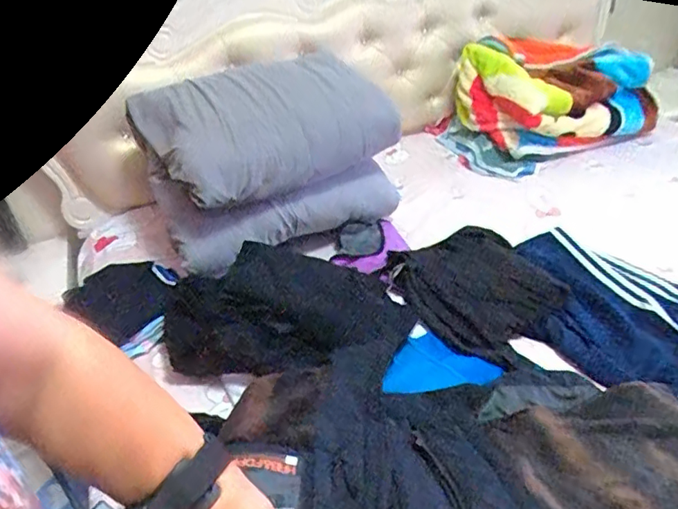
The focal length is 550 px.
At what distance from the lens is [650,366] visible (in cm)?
83.4

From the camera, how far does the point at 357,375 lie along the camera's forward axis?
0.822 m

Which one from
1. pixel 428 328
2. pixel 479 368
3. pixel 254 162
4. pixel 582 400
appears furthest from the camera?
pixel 254 162

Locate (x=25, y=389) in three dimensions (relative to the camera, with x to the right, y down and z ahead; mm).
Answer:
(-197, 85, 342)

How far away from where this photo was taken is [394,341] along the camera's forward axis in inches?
36.66

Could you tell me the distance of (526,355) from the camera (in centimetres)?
90.3

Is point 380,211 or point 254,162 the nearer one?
point 254,162

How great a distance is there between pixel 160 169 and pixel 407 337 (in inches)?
25.59

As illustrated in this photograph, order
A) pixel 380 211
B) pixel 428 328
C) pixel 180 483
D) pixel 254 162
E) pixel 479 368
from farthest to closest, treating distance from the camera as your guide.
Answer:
pixel 380 211 → pixel 254 162 → pixel 428 328 → pixel 479 368 → pixel 180 483

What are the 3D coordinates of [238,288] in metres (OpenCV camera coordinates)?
(-0.187, 0.064, 1.016)

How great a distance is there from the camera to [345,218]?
1234mm

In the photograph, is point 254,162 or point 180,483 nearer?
point 180,483

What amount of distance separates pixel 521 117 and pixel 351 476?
1161mm

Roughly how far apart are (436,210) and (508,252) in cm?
50.5

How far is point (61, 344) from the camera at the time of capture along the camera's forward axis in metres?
0.362

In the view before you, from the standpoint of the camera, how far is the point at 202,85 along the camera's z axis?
3.977 feet

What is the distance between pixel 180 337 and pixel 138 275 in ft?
0.835

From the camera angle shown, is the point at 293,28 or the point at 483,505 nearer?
the point at 483,505

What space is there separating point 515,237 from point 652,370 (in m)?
0.535

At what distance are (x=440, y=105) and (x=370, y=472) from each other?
4.630 ft

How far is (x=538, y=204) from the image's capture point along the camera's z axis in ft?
4.325

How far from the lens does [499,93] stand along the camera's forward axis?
152.4 centimetres

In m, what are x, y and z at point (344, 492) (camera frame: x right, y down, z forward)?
(0.006, 0.253, 0.582)
